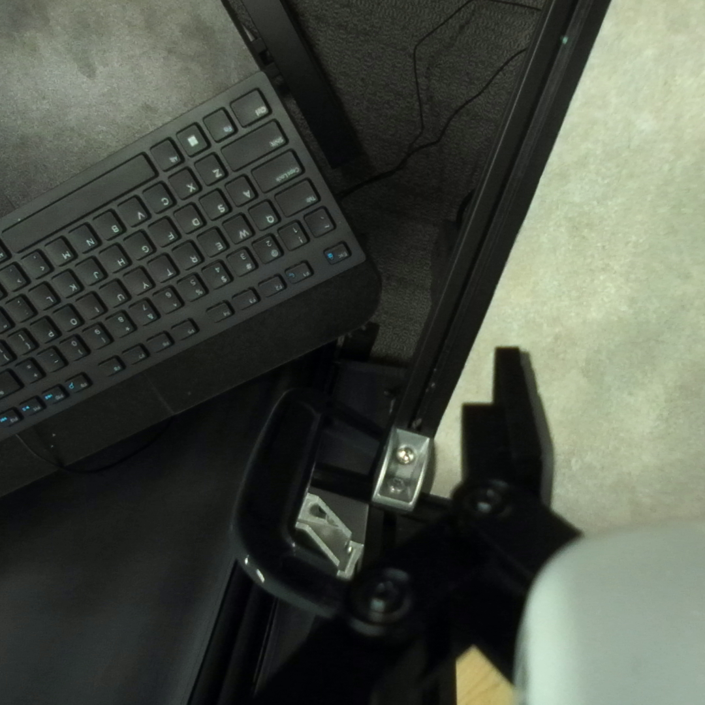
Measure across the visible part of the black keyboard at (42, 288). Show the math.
True size ≈ 12.5 cm
Edge pixels: (4, 218), (98, 391)
Apparent size = √((98 - 4)² + (391 - 218)²) = 197 px
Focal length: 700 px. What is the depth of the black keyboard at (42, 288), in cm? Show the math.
Depth = focal length · true size / apparent size = 700 · 12.5 / 197 = 44.4 cm
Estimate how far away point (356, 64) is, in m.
1.082
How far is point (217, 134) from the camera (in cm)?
41.7
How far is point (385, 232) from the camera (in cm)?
119.9
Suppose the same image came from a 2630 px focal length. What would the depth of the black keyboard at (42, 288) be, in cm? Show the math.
Depth = focal length · true size / apparent size = 2630 · 12.5 / 197 = 166.9 cm
